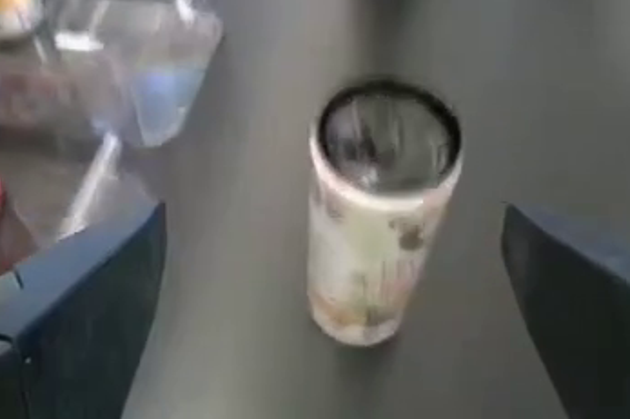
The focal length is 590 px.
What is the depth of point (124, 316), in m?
0.09
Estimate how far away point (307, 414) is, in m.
0.31
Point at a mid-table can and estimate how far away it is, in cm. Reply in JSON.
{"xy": [383, 214], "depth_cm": 21.1}
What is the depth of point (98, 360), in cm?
7.8
